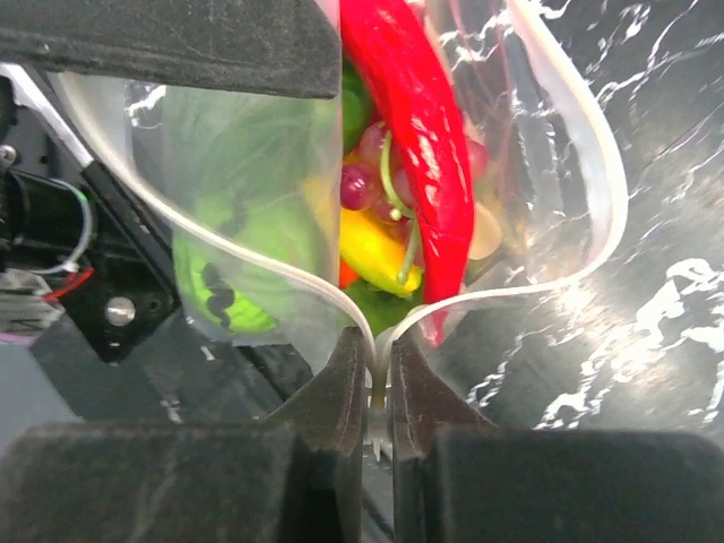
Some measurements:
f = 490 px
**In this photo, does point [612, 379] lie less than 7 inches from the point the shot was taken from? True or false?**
false

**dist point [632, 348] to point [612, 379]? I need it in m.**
~0.021 metres

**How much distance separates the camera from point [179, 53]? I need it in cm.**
~7.8 centimetres

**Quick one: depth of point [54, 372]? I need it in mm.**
~354 millimetres

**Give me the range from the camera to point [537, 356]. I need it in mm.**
~284 millimetres

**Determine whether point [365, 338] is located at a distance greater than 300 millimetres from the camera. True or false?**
false

